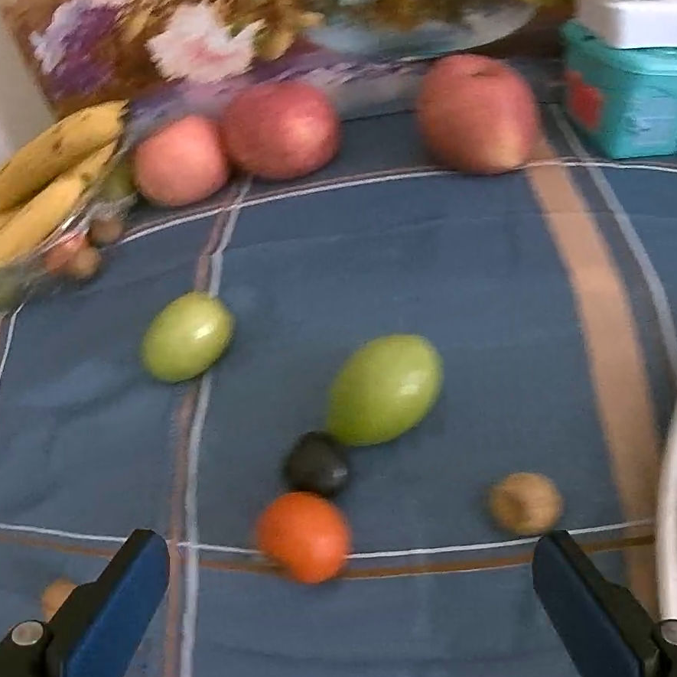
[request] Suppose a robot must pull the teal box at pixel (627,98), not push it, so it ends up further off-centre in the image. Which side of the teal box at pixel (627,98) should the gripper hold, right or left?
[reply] Right.
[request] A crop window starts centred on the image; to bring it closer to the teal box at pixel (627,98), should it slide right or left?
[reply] Right.
